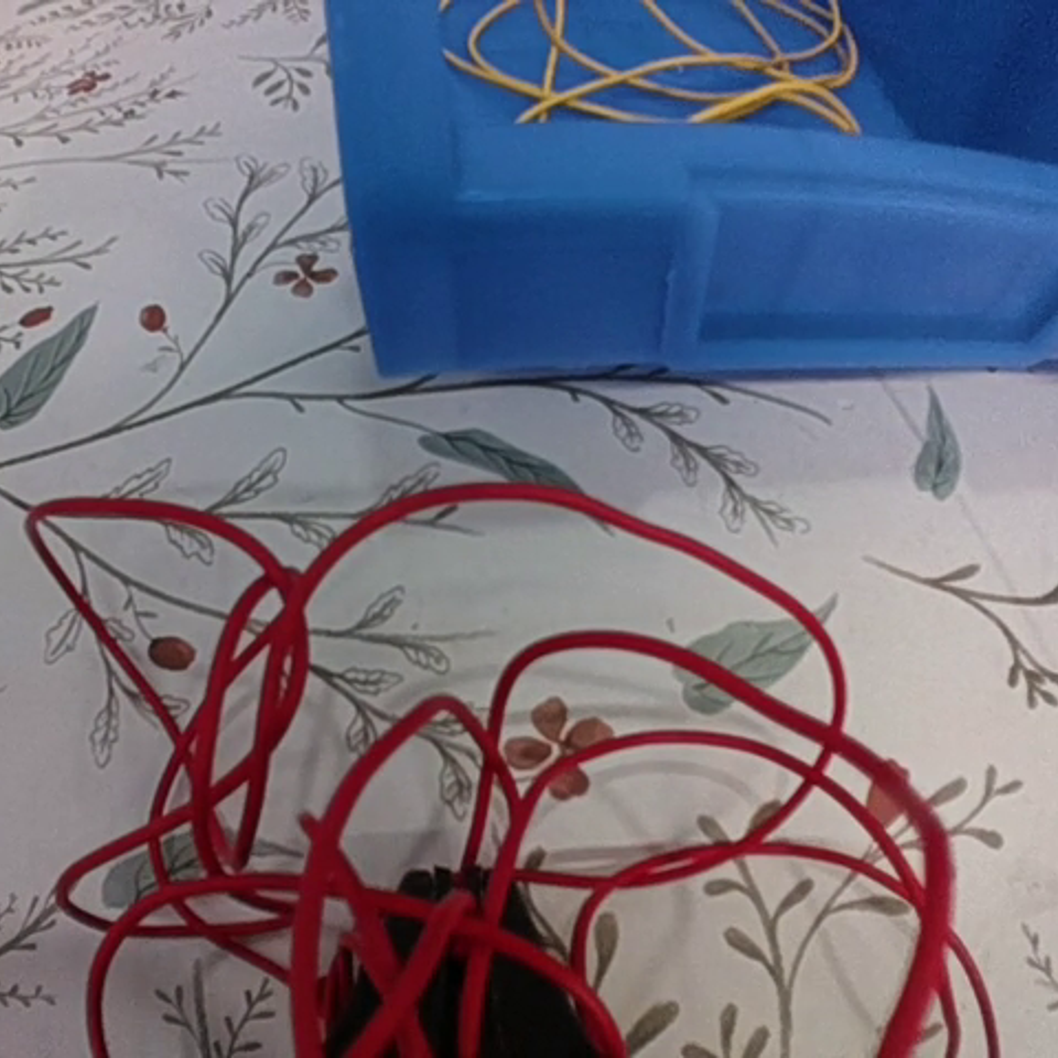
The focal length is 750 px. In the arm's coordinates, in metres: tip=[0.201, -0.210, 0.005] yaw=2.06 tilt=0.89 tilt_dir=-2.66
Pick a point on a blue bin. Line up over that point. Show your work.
Blue bin: at (988, 230)
Spot straight below the gripper: (458, 897)
Gap right in the image: about 0.072 m
Gap up in the image: about 0.076 m
Image right, in the arm's axes = (cos(yaw), sin(yaw)) = (cos(2.06), sin(2.06)) = (-0.470, 0.883)
Image up, in the arm's axes = (-sin(yaw), cos(yaw)) = (-0.883, -0.470)
Move = gap right * image right + gap up * image up = 0.072 * (-0.470, 0.883) + 0.076 * (-0.883, -0.470) = (-0.101, 0.028) m
Goal = tip + move = (0.201, -0.210) + (-0.101, 0.028) = (0.100, -0.182) m
Length of the move = sqrt((-0.101)^2 + 0.028^2) = 0.105 m
Lined up to begin with (within 0.02 m)? 0.105 >= 0.02, so no
